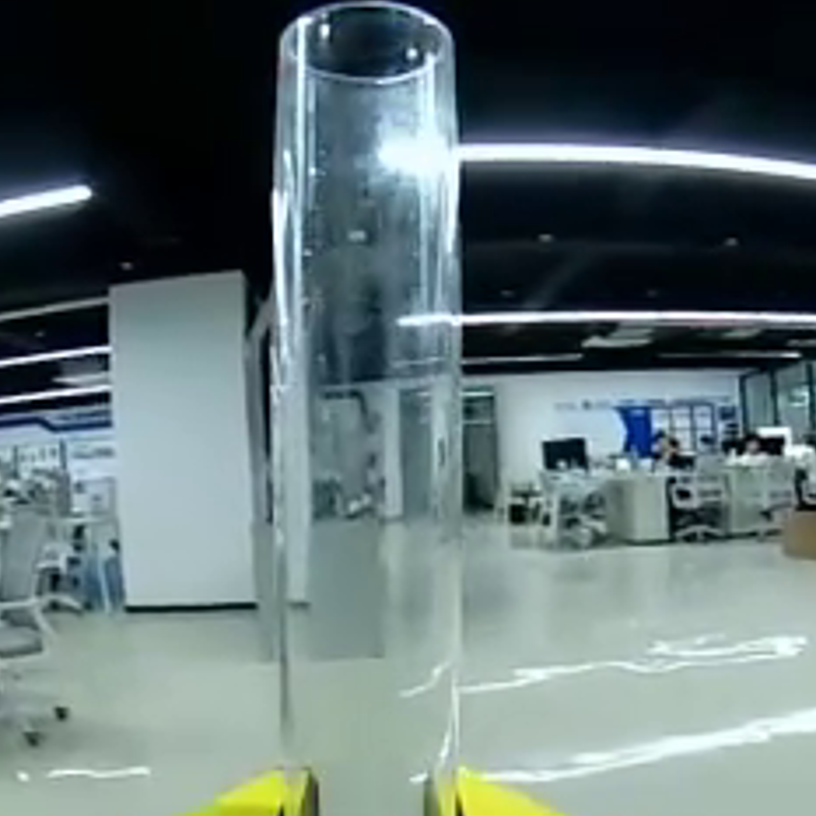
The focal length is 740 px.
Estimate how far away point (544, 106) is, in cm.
317.5
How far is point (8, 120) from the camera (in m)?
2.717
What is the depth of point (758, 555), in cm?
530.1
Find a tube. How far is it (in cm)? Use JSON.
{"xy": [362, 120], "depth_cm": 8.5}
